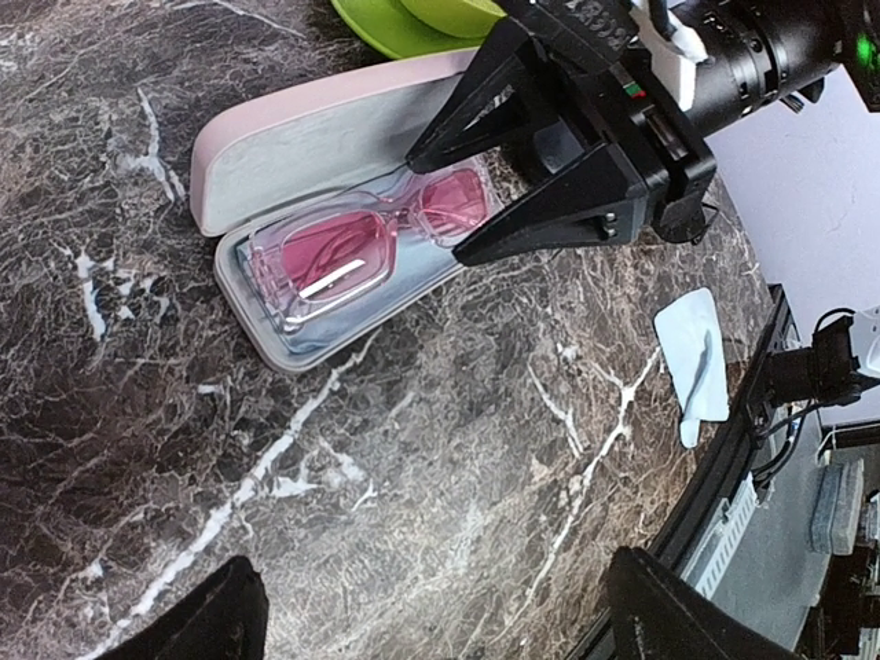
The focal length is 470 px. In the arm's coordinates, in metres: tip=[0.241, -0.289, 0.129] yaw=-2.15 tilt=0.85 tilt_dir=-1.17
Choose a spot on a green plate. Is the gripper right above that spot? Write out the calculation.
Green plate: at (382, 24)
Going straight down, the gripper lands at: (293, 516)
Error right in the picture ≈ 0.031 m
Error up in the picture ≈ 0.296 m
Picture right, in the arm's axes = (cos(yaw), sin(yaw)) = (cos(-2.15), sin(-2.15)) = (-0.547, -0.837)
Picture up, in the arm's axes = (-sin(yaw), cos(yaw)) = (0.837, -0.547)
Move = error right × picture right + error up × picture up = 0.031 × (-0.547, -0.837) + 0.296 × (0.837, -0.547) = (0.231, -0.188) m
New position = tip + move = (0.241, -0.289) + (0.231, -0.188) = (0.472, -0.477) m
Length of the move = √(0.231² + (-0.188)²) = 0.298 m
Lined up (within 0.02 m)? 0.298 ≥ 0.02, so no
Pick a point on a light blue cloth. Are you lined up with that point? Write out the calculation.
Light blue cloth: at (689, 330)
Going straight down, the gripper lands at: (293, 516)
Error right in the picture ≈ 0.346 m
Error up in the picture ≈ 0.125 m
Picture right, in the arm's axes = (cos(yaw), sin(yaw)) = (cos(-2.15), sin(-2.15)) = (-0.547, -0.837)
Picture up, in the arm's axes = (-sin(yaw), cos(yaw)) = (0.837, -0.547)
Move = error right × picture right + error up × picture up = 0.346 × (-0.547, -0.837) + 0.125 × (0.837, -0.547) = (-0.085, -0.358) m
New position = tip + move = (0.241, -0.289) + (-0.085, -0.358) = (0.156, -0.647) m
Length of the move = √((-0.085)² + (-0.358)²) = 0.368 m
Lined up (within 0.02 m)? 0.368 ≥ 0.02, so no
